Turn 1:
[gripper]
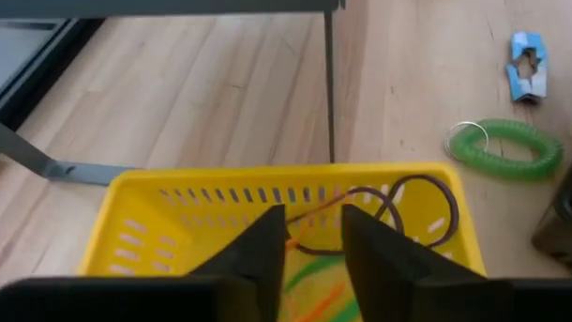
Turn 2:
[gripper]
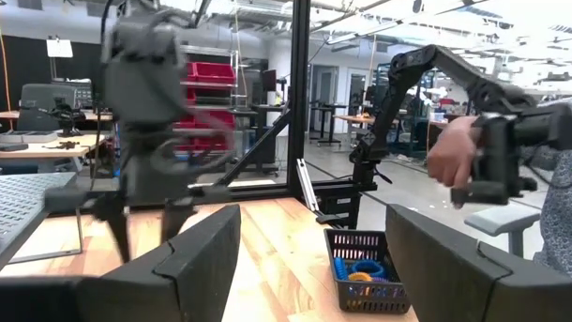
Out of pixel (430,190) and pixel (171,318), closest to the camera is pixel (171,318).
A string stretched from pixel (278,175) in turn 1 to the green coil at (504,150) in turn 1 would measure 0.147 m.
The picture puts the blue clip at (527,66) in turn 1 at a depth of 0.215 m.
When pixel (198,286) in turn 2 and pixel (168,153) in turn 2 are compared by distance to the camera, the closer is pixel (198,286) in turn 2.
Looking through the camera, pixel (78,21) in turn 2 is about 3.736 m away.
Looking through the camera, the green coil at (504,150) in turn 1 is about 0.183 m away.
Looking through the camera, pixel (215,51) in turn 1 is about 0.275 m away.
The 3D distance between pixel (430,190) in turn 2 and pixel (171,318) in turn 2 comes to 4.324 m.
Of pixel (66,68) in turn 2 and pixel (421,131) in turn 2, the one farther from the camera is pixel (421,131) in turn 2.
